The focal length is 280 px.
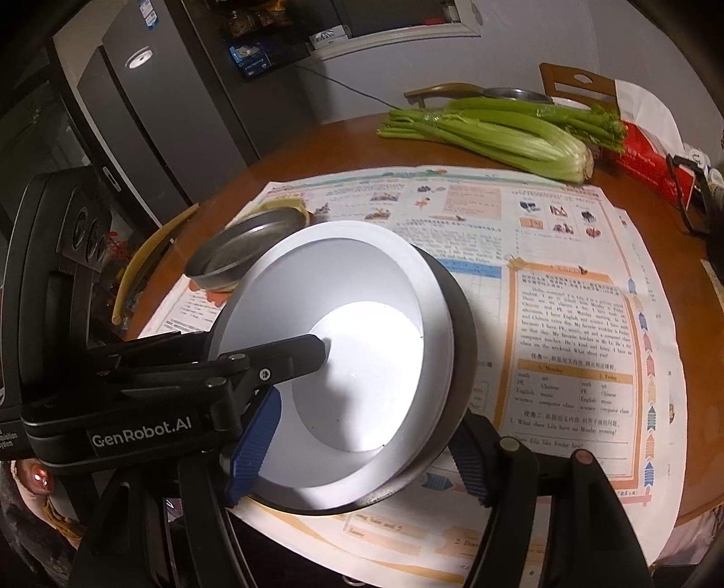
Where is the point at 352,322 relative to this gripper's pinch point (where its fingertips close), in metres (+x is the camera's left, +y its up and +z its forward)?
(0.004, 0.033, 0.009)

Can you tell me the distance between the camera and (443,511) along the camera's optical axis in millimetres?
121

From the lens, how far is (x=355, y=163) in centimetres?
41.2

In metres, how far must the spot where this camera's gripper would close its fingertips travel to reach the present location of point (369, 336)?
0.03

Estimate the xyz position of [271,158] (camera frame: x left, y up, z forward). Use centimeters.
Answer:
(22.0, 39.6, 59.4)

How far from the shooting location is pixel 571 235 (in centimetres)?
20.2

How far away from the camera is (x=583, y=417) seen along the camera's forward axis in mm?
121

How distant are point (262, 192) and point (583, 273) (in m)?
0.50

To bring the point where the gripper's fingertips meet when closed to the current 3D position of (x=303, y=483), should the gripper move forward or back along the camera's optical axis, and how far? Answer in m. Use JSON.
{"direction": "back", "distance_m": 0.038}

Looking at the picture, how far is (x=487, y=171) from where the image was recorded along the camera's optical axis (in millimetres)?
300

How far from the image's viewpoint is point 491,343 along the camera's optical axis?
17.1 centimetres

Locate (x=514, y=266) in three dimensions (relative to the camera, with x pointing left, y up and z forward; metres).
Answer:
(-0.128, 0.041, 0.201)

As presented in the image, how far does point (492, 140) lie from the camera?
0.29 meters

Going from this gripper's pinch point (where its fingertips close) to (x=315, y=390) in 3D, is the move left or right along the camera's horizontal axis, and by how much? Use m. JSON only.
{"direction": "left", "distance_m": 0.023}

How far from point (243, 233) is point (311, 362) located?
25.8cm

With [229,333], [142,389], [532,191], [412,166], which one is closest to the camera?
[142,389]

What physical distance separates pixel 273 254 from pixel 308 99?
1.54 m

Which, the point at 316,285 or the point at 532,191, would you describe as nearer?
the point at 316,285

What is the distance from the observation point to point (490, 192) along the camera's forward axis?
0.883ft

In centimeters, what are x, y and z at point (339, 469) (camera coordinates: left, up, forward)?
(0.8, -6.3, 10.3)

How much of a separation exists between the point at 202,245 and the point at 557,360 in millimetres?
370

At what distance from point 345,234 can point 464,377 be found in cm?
6.9

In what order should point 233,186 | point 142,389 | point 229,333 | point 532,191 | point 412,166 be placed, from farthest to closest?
point 233,186, point 412,166, point 532,191, point 229,333, point 142,389

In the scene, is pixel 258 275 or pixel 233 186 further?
pixel 233 186

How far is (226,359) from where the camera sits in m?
0.09

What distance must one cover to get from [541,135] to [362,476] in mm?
395

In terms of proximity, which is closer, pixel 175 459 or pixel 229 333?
pixel 175 459
